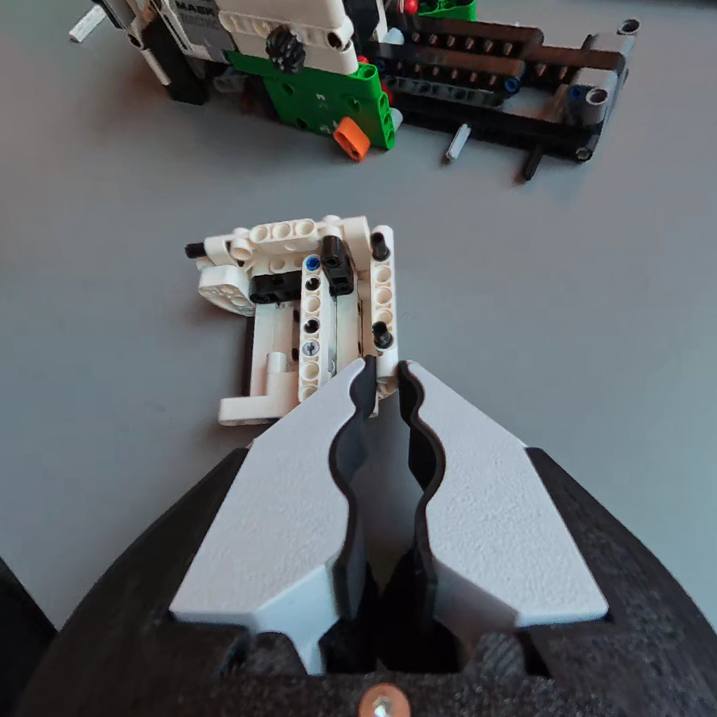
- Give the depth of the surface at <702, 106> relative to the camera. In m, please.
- About 0.17 m
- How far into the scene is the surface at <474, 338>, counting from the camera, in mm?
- About 158 mm
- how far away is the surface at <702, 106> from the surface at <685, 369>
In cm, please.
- About 11 cm
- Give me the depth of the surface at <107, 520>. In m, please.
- About 0.16 m
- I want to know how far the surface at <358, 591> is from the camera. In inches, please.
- About 3 in
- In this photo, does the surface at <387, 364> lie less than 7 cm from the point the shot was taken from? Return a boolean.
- False
